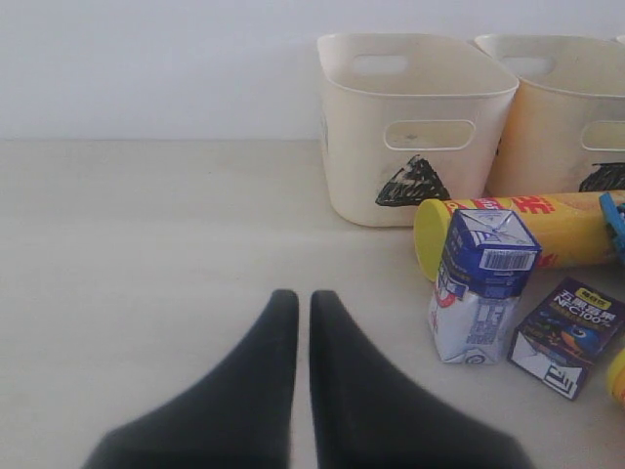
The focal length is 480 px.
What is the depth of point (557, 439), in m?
0.306
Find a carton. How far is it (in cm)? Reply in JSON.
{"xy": [479, 284], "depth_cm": 30.9}
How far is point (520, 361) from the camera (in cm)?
34.6
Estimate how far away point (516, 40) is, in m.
0.622
